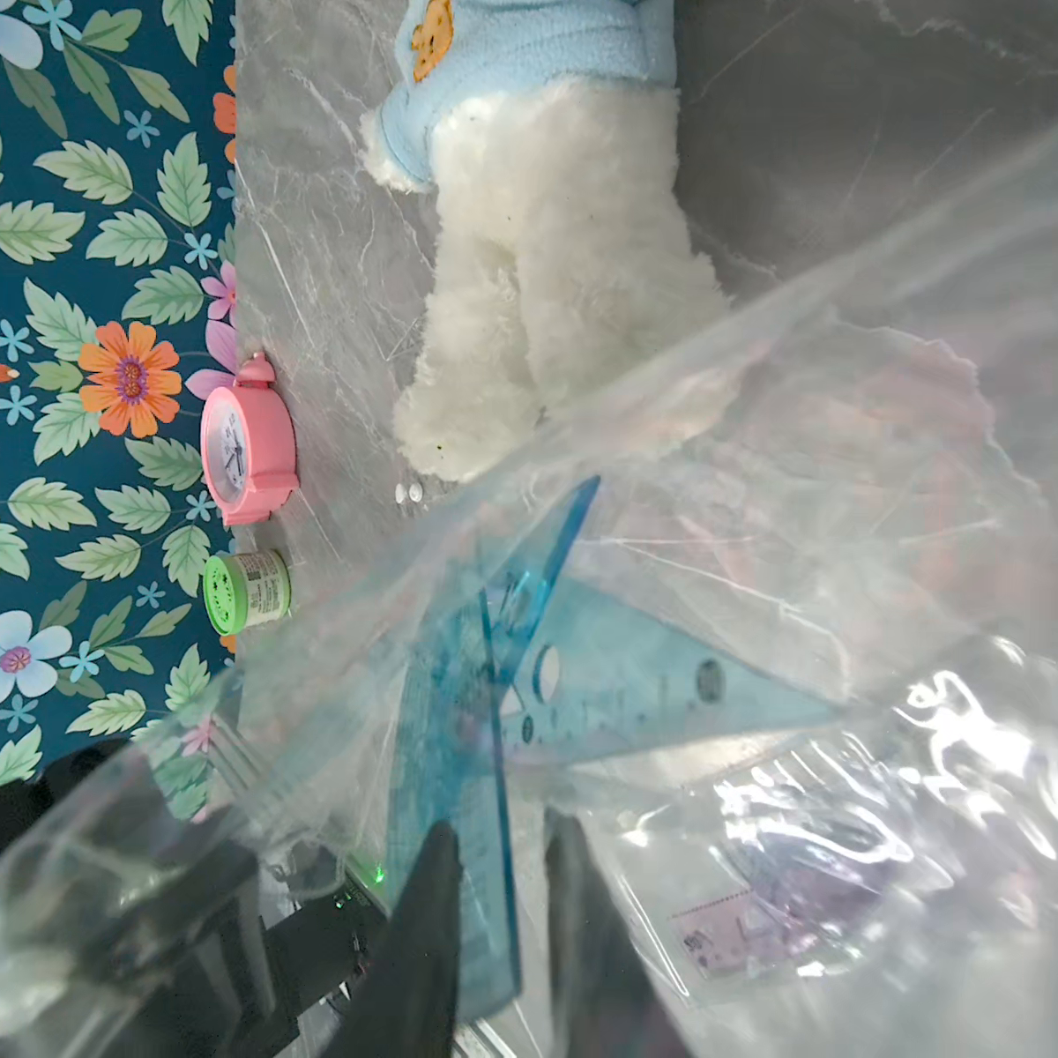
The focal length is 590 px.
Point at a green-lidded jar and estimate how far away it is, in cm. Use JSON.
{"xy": [244, 592], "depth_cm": 52.2}
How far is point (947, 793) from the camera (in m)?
0.217
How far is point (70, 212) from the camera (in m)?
0.528
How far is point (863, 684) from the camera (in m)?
0.232
